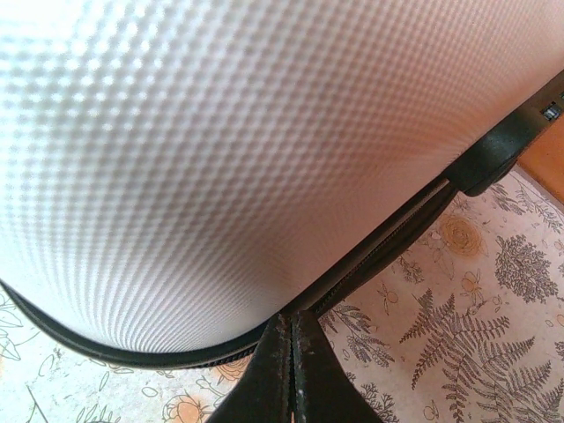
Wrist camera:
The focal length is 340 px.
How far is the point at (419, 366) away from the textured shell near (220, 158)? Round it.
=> 0.22 m.
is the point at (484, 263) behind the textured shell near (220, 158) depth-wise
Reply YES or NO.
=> YES.
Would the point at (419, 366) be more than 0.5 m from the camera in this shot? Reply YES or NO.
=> NO.
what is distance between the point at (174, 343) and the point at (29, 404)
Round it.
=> 0.14 m.
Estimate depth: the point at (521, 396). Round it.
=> 0.23 m.
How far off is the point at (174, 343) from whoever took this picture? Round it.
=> 0.09 m.
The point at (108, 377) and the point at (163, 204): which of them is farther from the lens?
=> The point at (108, 377).
